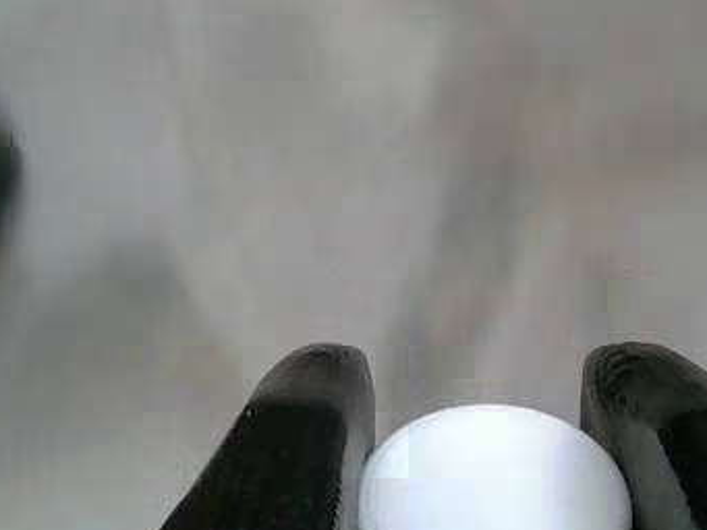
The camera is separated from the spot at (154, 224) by 86.5 cm.
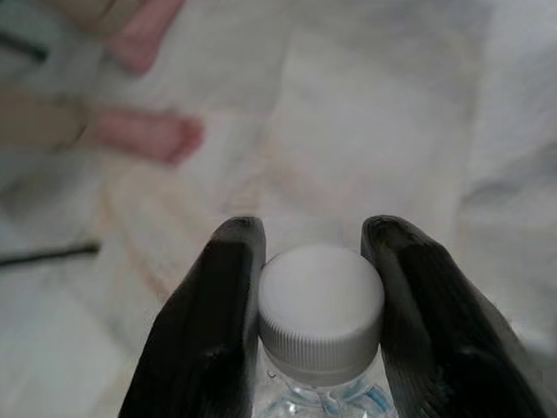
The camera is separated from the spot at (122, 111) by 74.7 cm.
